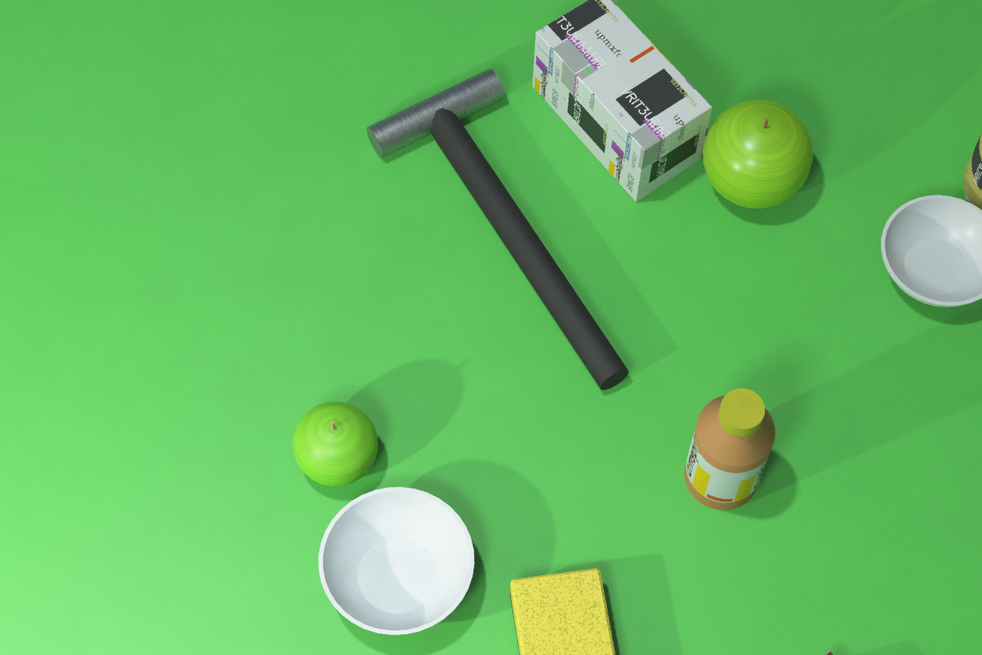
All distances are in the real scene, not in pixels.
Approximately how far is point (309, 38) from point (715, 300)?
0.396 m

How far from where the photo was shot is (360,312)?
1483 millimetres

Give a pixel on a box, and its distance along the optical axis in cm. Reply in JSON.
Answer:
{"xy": [620, 96], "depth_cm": 148.2}

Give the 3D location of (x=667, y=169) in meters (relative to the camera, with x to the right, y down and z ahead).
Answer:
(0.136, -0.122, 1.519)

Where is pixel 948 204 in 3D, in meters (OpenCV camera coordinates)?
(0.350, -0.094, 1.503)

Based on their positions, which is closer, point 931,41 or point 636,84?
point 636,84

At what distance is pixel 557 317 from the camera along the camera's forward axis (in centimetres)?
146.4

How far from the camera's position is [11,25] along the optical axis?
62.77 inches

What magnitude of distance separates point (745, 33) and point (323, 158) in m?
0.361

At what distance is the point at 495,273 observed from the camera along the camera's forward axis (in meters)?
1.500

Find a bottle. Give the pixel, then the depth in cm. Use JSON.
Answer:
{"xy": [729, 450], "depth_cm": 133.7}

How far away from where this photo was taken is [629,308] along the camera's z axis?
1488mm

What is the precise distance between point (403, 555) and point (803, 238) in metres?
0.401

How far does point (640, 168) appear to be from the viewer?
1.485 meters

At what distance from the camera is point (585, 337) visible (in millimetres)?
1449

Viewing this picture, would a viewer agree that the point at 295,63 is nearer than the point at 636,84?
No

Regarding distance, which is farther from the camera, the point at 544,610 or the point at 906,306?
the point at 906,306

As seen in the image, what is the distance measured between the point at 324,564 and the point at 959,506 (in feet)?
1.509

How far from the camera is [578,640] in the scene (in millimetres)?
1344
